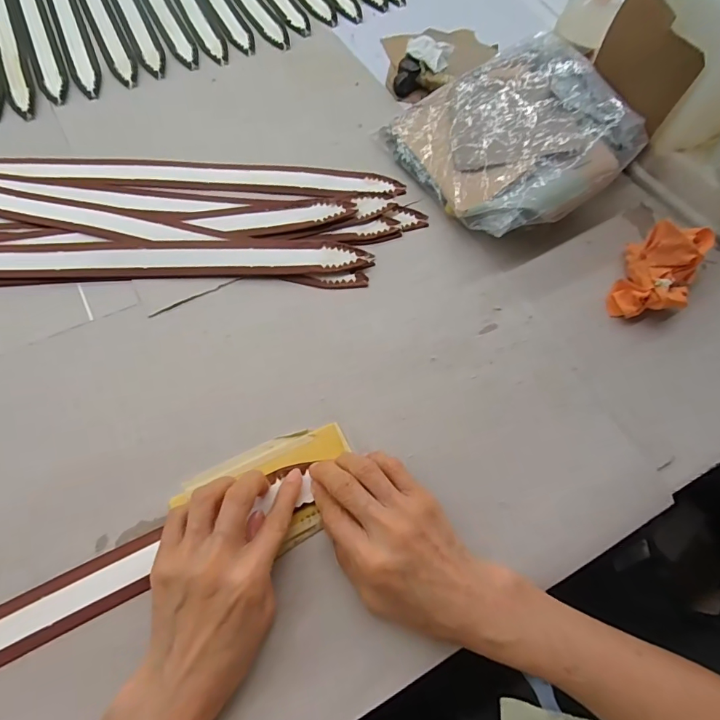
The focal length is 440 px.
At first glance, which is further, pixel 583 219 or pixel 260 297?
pixel 583 219

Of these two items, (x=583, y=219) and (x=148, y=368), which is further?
(x=583, y=219)

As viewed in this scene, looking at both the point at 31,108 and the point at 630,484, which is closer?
the point at 630,484

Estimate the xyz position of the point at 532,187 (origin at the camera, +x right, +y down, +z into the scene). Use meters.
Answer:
(0.165, -0.165, 0.415)

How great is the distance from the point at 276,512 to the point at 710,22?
57.5cm

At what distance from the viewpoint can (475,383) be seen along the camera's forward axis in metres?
0.379

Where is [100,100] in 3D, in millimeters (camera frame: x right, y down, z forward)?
(-313, -313, 524)

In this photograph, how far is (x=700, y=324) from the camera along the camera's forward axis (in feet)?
1.366

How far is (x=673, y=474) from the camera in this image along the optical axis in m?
0.349

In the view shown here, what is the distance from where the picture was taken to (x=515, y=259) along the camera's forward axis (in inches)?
17.62

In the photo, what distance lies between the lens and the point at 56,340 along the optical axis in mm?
383

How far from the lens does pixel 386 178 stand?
0.483 m

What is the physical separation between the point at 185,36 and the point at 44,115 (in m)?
0.211

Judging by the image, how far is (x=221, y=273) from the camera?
0.419 m

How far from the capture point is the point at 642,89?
45.9 centimetres

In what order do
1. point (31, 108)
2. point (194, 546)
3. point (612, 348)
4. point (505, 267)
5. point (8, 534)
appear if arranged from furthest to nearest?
1. point (31, 108)
2. point (505, 267)
3. point (612, 348)
4. point (8, 534)
5. point (194, 546)

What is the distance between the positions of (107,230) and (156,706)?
1.300 feet

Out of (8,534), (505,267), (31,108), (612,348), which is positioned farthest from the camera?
(31,108)

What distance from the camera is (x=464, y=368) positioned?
1.265 ft

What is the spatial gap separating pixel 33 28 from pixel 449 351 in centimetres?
69.7

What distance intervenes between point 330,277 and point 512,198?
0.189m

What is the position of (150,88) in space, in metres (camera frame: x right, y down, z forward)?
(-0.258, -0.336, 0.538)

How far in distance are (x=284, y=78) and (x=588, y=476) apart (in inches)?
22.25
